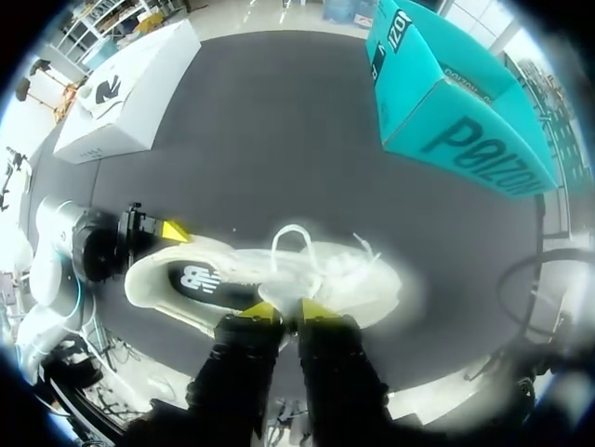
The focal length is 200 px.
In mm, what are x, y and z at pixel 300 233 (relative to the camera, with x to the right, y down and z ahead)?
(11, 9, 240)

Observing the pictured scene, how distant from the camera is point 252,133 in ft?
0.83

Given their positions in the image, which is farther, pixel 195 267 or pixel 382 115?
pixel 382 115

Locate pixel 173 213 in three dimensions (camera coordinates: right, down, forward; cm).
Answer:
(-17.2, -1.8, 24.9)

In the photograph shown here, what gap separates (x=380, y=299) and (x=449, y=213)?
0.19 meters

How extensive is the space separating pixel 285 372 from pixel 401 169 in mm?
337

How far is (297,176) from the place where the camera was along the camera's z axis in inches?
9.67

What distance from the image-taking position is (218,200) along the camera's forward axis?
0.25 meters

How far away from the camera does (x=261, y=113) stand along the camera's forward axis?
25.4 centimetres

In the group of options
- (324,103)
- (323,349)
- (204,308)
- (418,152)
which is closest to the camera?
(323,349)

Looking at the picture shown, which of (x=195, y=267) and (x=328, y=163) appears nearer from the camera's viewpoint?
(x=195, y=267)

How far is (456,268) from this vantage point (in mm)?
228

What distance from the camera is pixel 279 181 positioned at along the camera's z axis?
246 millimetres

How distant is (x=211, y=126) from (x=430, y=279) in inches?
15.92

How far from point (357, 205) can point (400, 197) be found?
0.218 ft

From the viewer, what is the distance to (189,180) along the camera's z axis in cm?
25.1

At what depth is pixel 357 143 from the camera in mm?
246

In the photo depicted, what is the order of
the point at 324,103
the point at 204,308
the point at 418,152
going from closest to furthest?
the point at 204,308 → the point at 418,152 → the point at 324,103

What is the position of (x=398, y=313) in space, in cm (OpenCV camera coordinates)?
(15.2, 12.4, 22.9)

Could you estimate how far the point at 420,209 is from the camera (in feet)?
0.78

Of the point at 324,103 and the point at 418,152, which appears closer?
the point at 418,152

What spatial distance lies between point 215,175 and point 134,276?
168 mm

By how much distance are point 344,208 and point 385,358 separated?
24.0 cm
